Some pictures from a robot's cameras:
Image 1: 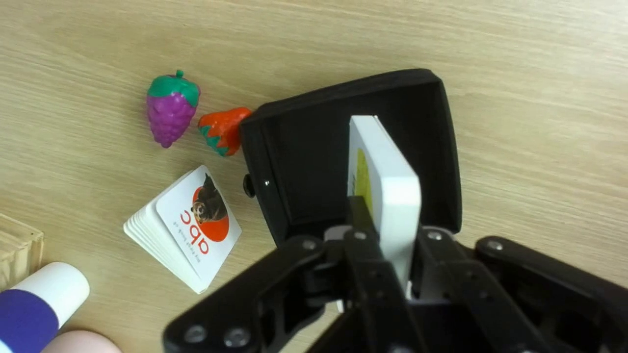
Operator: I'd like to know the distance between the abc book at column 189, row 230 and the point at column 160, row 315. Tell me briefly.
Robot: Around 23.3 centimetres.
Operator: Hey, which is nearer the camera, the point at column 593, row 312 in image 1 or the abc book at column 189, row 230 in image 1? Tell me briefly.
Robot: It's the point at column 593, row 312 in image 1.
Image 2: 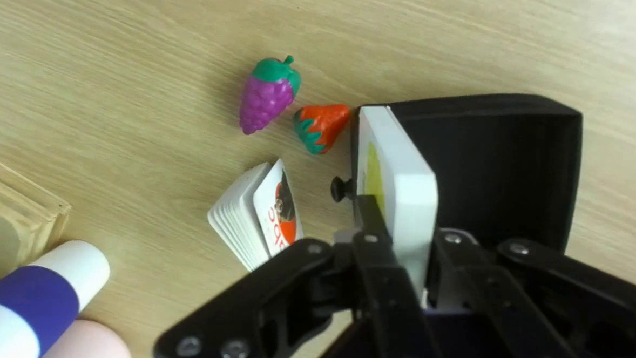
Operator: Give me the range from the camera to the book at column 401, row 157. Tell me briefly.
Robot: It's roughly 14.8 centimetres from the lens.
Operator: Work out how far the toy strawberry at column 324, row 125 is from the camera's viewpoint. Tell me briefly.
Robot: Close to 33.8 centimetres.
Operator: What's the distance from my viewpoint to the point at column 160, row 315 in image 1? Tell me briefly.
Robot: 48.9 centimetres.
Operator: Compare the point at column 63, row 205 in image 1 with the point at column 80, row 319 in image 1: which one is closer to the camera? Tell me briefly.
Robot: The point at column 63, row 205 in image 1 is closest.
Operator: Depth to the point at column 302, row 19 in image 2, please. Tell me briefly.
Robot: Somewhere near 34.7 centimetres.
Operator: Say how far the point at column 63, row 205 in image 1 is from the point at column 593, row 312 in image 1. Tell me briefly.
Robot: roughly 50.9 centimetres
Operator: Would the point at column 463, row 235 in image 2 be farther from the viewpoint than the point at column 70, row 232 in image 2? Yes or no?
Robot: no
